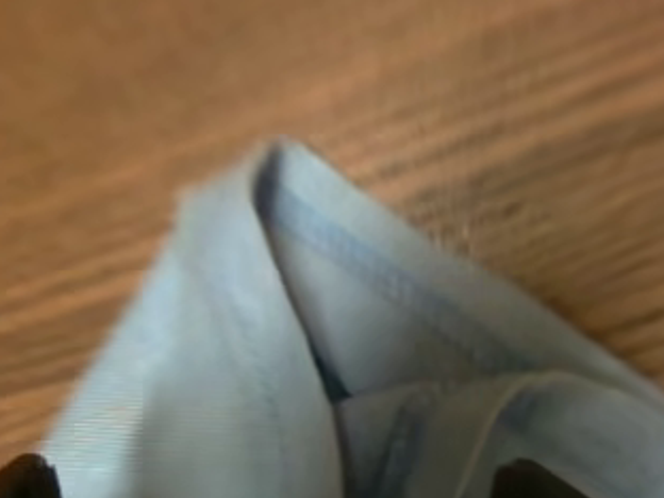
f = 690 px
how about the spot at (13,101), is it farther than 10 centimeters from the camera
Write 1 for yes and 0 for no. 1
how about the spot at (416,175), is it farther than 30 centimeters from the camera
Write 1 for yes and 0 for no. 0
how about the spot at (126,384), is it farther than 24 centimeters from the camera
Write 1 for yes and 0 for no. 0
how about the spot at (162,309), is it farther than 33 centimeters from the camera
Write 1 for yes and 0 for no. 0
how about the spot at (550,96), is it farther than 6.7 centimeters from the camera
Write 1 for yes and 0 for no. 1
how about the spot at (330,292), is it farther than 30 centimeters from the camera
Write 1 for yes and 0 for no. 0
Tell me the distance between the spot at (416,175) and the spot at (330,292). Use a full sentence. Measured in 3D, the distance from the spot at (416,175) to the spot at (330,292) is 2.8 centimeters.
